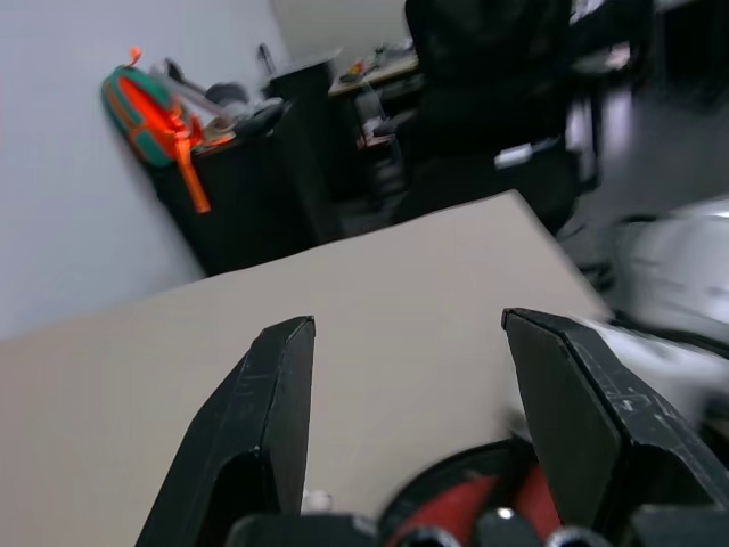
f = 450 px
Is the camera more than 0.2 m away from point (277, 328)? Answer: Nope.
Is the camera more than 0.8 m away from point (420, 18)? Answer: Yep.
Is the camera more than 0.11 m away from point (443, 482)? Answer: Yep.
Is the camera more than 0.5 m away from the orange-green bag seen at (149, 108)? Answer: Yep.
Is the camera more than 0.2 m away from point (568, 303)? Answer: Yep.
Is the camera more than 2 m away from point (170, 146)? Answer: Nope.
